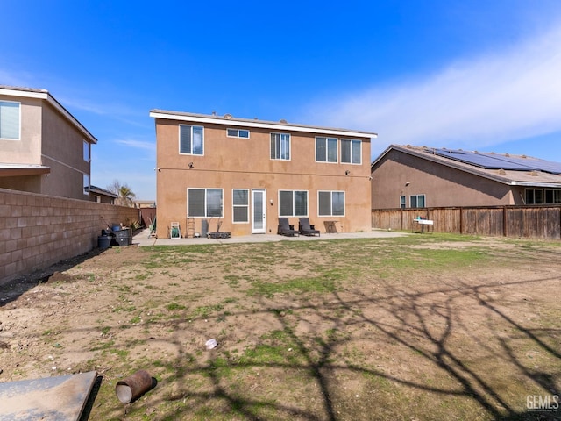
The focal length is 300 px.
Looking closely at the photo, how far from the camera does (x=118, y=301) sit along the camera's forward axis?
4.48 meters

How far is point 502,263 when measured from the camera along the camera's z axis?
761 cm

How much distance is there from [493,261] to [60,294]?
31.6 feet

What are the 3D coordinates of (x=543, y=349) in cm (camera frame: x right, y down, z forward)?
(260, 137, 296)

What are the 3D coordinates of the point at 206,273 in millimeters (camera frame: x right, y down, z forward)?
(-1604, 1357, 6484)

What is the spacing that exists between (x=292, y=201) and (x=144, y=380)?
45.5 ft

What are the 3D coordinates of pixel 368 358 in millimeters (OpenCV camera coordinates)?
(817, 1369, 2775)

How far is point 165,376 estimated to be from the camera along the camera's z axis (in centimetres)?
247

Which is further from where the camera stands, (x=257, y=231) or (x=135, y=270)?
(x=257, y=231)

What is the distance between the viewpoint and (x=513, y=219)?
49.4 ft

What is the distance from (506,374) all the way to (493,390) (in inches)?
13.2

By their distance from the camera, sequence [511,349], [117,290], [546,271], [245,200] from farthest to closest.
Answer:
[245,200] > [546,271] > [117,290] > [511,349]

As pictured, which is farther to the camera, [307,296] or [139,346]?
[307,296]

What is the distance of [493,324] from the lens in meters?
3.56

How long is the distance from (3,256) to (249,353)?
5.07 metres

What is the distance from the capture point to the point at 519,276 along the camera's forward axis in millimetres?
6082

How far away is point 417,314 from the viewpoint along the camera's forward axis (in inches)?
154

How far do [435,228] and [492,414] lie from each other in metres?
18.6

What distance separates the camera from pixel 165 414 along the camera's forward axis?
2.03 m

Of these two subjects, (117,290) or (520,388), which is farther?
(117,290)

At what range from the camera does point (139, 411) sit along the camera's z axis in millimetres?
2055

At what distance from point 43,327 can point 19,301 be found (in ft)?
4.43

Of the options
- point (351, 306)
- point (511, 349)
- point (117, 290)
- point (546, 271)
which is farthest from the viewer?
point (546, 271)
